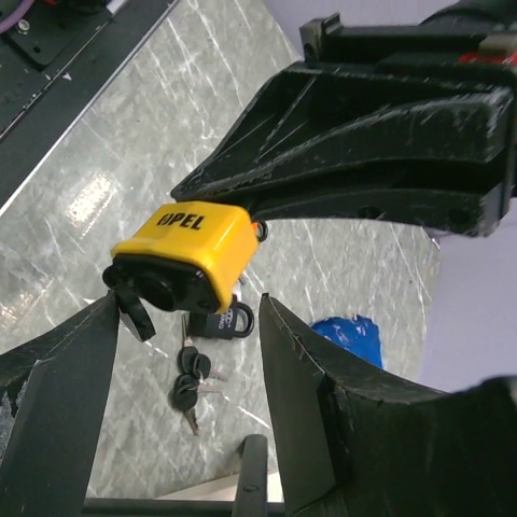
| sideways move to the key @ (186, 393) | left by 11 mm |
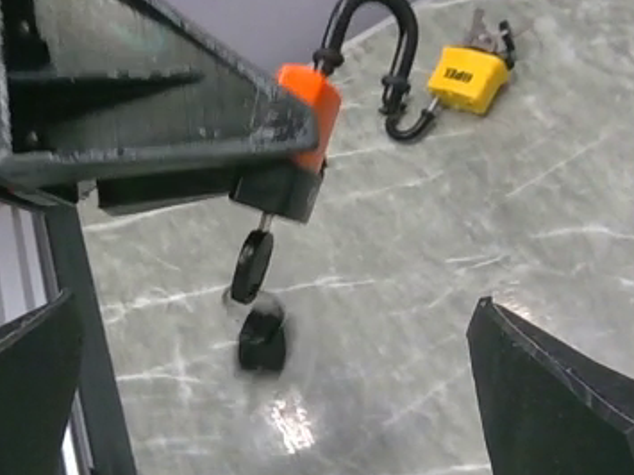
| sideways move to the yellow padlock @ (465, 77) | right by 120 mm |
